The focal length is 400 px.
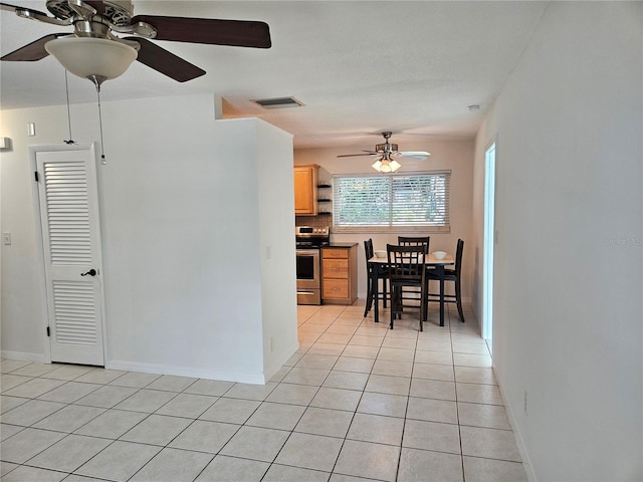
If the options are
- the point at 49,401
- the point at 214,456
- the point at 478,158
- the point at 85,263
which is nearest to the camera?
the point at 214,456

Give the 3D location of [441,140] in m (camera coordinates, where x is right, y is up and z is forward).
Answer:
(1.74, 1.46, 5.81)

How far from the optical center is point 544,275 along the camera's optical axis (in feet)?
6.30

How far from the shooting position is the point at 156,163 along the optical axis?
3451 millimetres

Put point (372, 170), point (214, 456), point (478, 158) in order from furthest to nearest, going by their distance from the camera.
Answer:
1. point (372, 170)
2. point (478, 158)
3. point (214, 456)

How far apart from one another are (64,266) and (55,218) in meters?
0.46

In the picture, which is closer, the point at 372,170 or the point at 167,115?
the point at 167,115

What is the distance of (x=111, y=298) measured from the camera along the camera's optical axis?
3.69 meters

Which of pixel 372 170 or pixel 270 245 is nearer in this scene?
pixel 270 245

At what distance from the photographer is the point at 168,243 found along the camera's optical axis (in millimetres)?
3490

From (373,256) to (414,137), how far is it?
1755 mm

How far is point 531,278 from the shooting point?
2.16 metres

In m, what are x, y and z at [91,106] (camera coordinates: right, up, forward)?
(-2.04, 1.19, 3.56)

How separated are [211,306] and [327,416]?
4.42ft

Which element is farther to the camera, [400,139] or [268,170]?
[400,139]

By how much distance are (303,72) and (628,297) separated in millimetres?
2326

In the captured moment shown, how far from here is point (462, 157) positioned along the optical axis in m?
5.85

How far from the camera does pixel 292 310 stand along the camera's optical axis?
13.3ft

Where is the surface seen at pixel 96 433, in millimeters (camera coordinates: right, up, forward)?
(-1490, -1276, 2656)

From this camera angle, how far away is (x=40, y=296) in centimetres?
389

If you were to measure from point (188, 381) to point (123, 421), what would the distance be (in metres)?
0.70

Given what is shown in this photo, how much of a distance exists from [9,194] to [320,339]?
11.3 feet

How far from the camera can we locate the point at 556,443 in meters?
1.70
